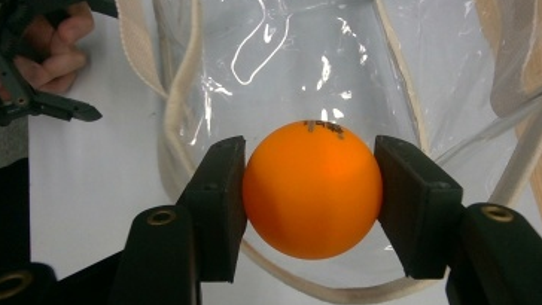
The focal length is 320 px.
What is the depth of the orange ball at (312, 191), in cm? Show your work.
Actual span ~ 4.2 cm
Endpoints: (312, 121), (312, 258)
Apparent span = 258 - 121 = 137 px
Depth = focal length * actual span / apparent span = 320 * 4.2 / 137 = 9.8 cm
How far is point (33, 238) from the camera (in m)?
0.314
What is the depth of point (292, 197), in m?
0.090
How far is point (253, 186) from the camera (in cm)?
9.6
